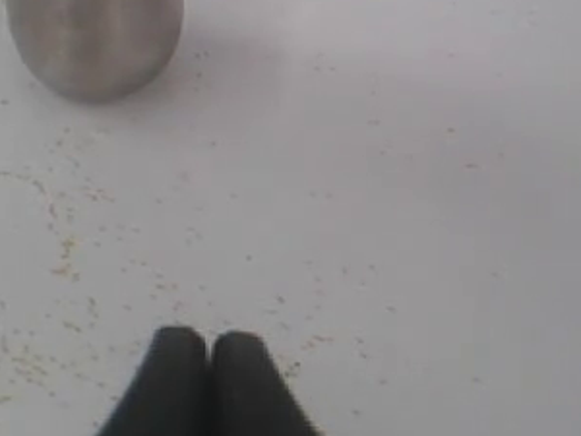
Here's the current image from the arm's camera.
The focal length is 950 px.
In the real scene, the point at (312, 140) and the point at (39, 78) are separated by 11.9 cm, point to point.
The z-distance from the camera to the point at (390, 361) is 35.2 cm.
Relative to the camera, the point at (514, 396) is deeper than the point at (233, 400) by 25.2 cm.
The image puts the point at (39, 78) at a depth of 39.1 cm.
distance from the point at (390, 361) to the point at (6, 78) is roughly 20.3 cm
